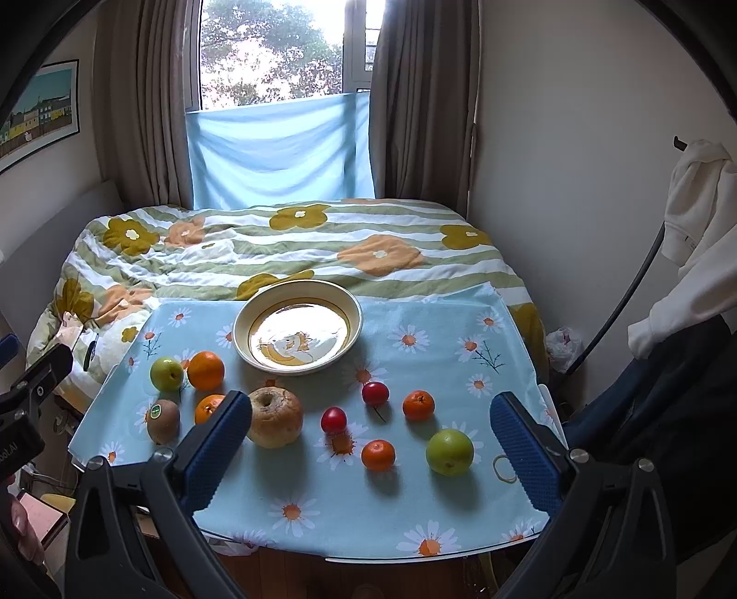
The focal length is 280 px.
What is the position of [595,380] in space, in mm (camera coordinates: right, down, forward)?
(693, 202, 645)

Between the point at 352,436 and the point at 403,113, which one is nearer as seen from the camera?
the point at 352,436

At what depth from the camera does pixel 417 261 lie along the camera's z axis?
921 mm

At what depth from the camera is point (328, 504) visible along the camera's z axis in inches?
9.73

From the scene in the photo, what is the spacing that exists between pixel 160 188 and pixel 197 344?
1435 mm

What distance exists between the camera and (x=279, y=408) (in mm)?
271

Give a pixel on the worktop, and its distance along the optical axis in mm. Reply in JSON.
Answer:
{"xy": [323, 502], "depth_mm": 248}

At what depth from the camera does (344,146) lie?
4.611 feet

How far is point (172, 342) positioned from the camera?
1.338 ft

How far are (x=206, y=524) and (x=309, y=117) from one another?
5.555ft

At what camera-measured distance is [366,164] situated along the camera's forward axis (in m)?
1.495

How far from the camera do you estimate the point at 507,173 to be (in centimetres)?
102.5

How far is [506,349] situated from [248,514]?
16.74 inches

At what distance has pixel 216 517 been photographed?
8.51 inches

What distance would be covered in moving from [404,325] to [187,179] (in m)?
1.627

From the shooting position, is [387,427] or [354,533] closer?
[354,533]

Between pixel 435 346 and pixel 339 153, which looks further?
pixel 339 153

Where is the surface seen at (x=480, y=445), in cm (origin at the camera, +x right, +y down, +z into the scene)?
(13.5, 15.8, 29.7)
